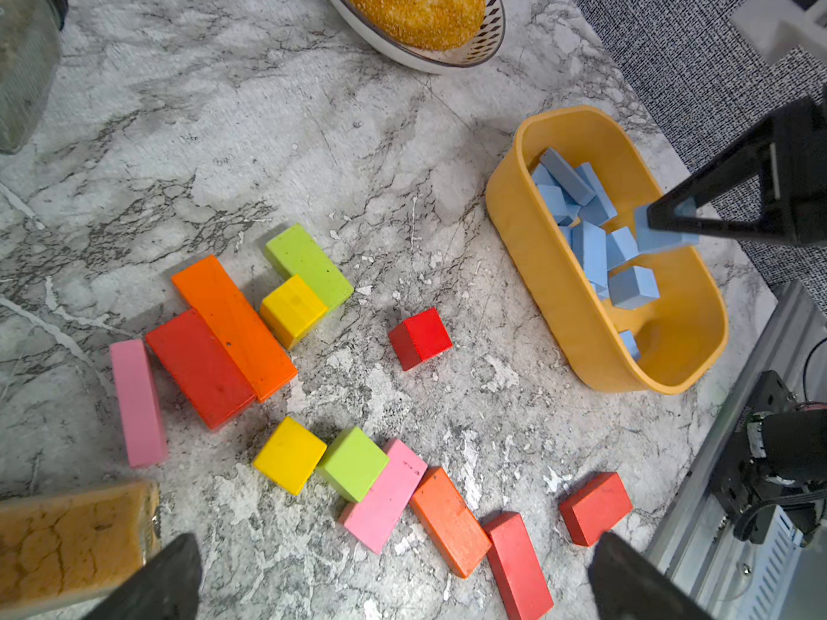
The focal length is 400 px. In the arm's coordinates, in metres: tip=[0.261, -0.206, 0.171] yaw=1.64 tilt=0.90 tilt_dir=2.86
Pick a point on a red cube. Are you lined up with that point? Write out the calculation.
Red cube: at (418, 338)
Going straight down, the gripper lands at: (282, 512)
Error right in the image ~ 0.076 m
Error up in the image ~ 0.099 m
Image right, in the arm's axes = (cos(yaw), sin(yaw)) = (cos(1.64), sin(1.64)) = (-0.069, 0.998)
Image up, in the arm's axes = (-sin(yaw), cos(yaw)) = (-0.998, -0.069)
Move = error right * image right + error up * image up = 0.076 * (-0.069, 0.998) + 0.099 * (-0.998, -0.069) = (-0.104, 0.069) m
New position = tip + move = (0.261, -0.206) + (-0.104, 0.069) = (0.157, -0.137) m
Distance to move = sqrt((-0.104)**2 + 0.069**2) = 0.125 m
Lined up (within 0.02 m)? 0.125 >= 0.02, so no
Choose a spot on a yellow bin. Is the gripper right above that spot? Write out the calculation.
Yellow bin: at (678, 326)
Going straight down, the gripper lands at: (282, 512)
Error right in the image ~ 0.356 m
Error up in the image ~ 0.146 m
Image right, in the arm's axes = (cos(yaw), sin(yaw)) = (cos(1.64), sin(1.64)) = (-0.069, 0.998)
Image up, in the arm's axes = (-sin(yaw), cos(yaw)) = (-0.998, -0.069)
Move = error right * image right + error up * image up = 0.356 * (-0.069, 0.998) + 0.146 * (-0.998, -0.069) = (-0.170, 0.345) m
New position = tip + move = (0.261, -0.206) + (-0.170, 0.345) = (0.091, 0.139) m
Distance to move = sqrt((-0.170)**2 + 0.345**2) = 0.385 m
Lined up (within 0.02 m)? 0.385 >= 0.02, so no
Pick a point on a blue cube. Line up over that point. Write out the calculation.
Blue cube: at (634, 289)
Going straight down, the gripper lands at: (282, 512)
Error right in the image ~ 0.301 m
Error up in the image ~ 0.172 m
Image right, in the arm's axes = (cos(yaw), sin(yaw)) = (cos(1.64), sin(1.64)) = (-0.069, 0.998)
Image up, in the arm's axes = (-sin(yaw), cos(yaw)) = (-0.998, -0.069)
Move = error right * image right + error up * image up = 0.301 * (-0.069, 0.998) + 0.172 * (-0.998, -0.069) = (-0.192, 0.289) m
New position = tip + move = (0.261, -0.206) + (-0.192, 0.289) = (0.069, 0.083) m
Distance to move = sqrt((-0.192)**2 + 0.289**2) = 0.347 m
Lined up before moving (within 0.02 m)? 0.347 >= 0.02, so no
